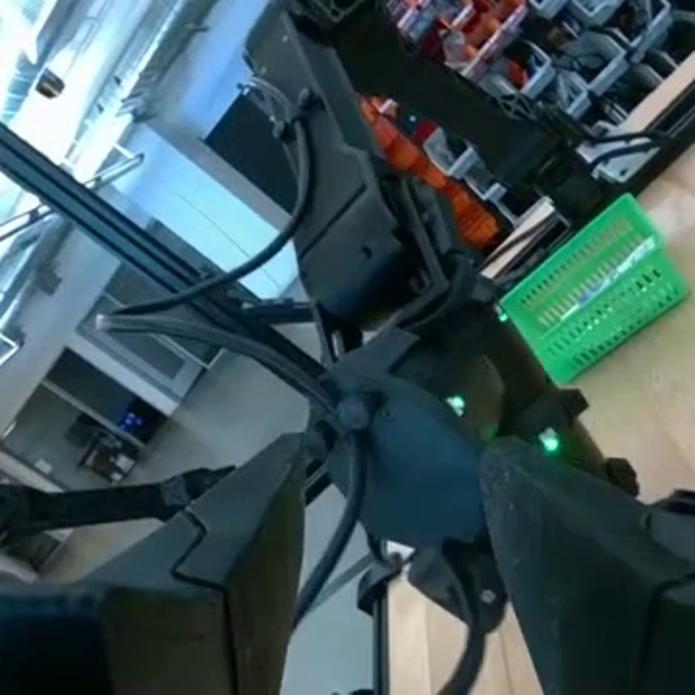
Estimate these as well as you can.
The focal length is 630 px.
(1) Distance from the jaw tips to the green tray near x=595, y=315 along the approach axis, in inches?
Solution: 14.9 in
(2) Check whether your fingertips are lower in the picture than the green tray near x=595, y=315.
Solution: yes
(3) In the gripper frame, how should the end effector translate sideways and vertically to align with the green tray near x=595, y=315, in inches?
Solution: 7.8 in to the right; 3.5 in down
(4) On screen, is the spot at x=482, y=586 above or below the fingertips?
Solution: below
